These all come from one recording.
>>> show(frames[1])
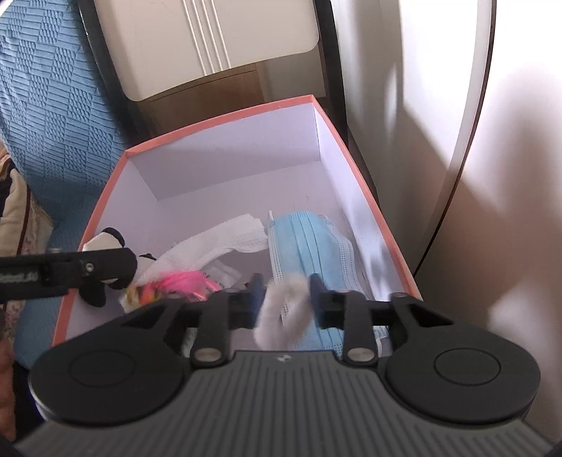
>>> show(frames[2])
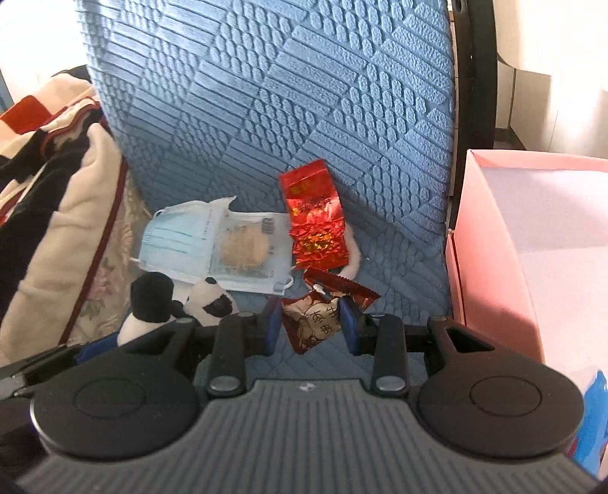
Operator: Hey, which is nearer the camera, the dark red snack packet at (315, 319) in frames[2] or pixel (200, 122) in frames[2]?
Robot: The dark red snack packet at (315, 319) in frames[2].
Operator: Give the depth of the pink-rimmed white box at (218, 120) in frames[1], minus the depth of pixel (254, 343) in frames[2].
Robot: 10 in.
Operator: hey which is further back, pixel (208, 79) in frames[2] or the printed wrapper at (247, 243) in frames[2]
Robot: The printed wrapper at (247, 243) in frames[2].
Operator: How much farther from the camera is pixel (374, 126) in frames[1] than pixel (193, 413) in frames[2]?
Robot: 22 in.
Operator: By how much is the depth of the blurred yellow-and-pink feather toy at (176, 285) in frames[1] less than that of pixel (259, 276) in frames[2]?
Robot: 2 in.
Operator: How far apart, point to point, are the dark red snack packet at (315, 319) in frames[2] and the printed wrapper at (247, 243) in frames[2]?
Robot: Approx. 6 in.
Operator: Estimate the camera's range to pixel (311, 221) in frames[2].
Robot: Approx. 11 in.
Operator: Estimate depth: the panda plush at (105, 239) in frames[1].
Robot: Approx. 9 in.
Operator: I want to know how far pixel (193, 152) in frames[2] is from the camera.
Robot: Approx. 11 in.
